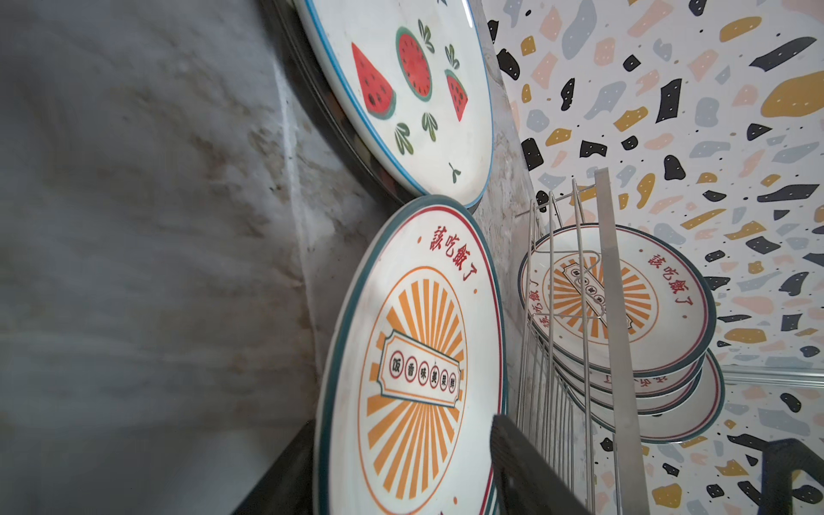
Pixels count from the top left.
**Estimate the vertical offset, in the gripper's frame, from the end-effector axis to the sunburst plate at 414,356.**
2.4 centimeters down

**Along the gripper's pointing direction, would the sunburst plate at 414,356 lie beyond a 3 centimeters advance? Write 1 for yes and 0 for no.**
1

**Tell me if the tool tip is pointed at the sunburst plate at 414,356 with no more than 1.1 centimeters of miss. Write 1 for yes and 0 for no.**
0

